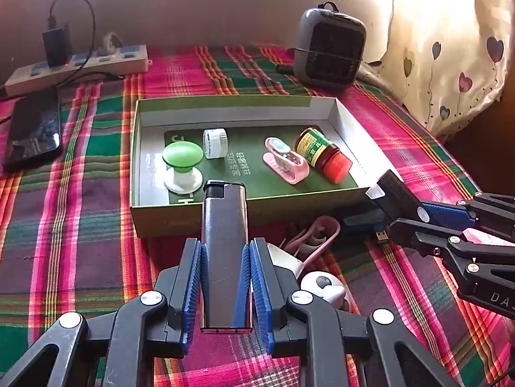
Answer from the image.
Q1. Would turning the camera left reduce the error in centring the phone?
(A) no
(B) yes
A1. (B)

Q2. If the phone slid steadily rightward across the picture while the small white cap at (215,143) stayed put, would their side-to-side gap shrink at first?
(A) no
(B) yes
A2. (B)

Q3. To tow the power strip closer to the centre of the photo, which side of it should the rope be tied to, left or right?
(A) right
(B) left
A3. (A)

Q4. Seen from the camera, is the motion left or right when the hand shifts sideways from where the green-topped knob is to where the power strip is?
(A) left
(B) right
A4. (A)

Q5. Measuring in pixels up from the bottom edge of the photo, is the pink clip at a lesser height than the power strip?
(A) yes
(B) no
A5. (A)

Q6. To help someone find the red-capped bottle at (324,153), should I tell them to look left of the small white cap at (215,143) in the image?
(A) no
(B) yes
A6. (A)

